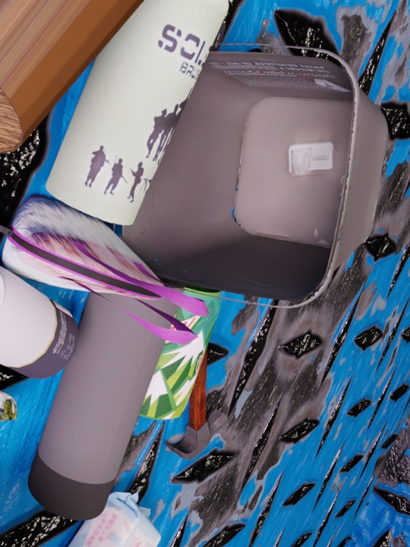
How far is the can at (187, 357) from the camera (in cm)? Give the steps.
Edge pixels: (204, 290), (159, 420)
Physical size parallel to the image plane ≈ 14.3 cm
Size in pixels = √((204 − 159)² + (420 − 290)²) = 138 px
Focal length ≈ 700 px
Distance from the camera = focal length × physical size / size in pixels = 700 × 14.3 / 138 = 72.5 cm
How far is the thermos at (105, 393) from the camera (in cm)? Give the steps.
Edge pixels: (132, 299), (59, 515)
Physical size parallel to the image plane ≈ 21.8 cm
Size in pixels = √((132 − 59)² + (515 − 299)²) = 228 px
Distance from the camera = focal length × physical size / size in pixels = 700 × 21.8 / 228 = 66.9 cm
